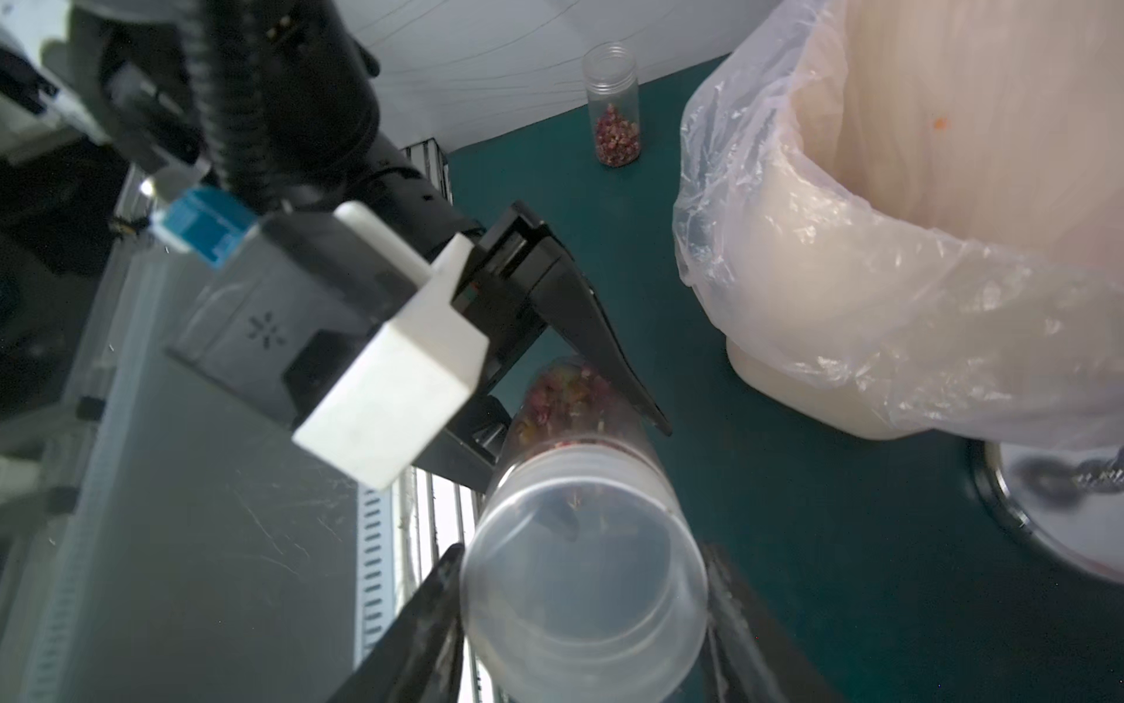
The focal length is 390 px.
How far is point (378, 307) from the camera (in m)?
0.071
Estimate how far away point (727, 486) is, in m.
0.382
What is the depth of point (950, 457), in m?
0.363
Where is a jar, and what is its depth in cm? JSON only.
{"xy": [610, 62], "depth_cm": 47.5}
